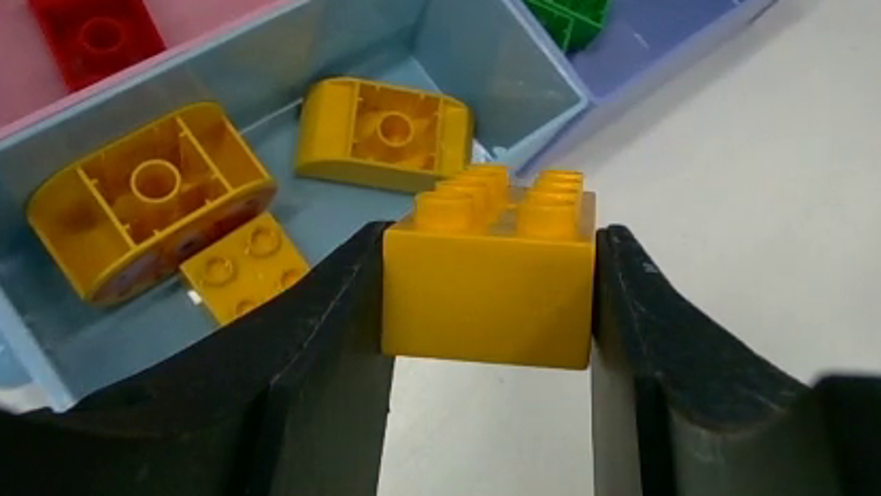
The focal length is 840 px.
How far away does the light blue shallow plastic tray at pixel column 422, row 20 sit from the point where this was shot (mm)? 306 mm from the camera.
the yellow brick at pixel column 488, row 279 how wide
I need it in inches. That'd be about 1.2 in.
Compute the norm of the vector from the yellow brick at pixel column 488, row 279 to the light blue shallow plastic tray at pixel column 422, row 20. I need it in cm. Roughly 20.1 cm.
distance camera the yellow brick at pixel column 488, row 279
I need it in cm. The depth is 11.9 cm.
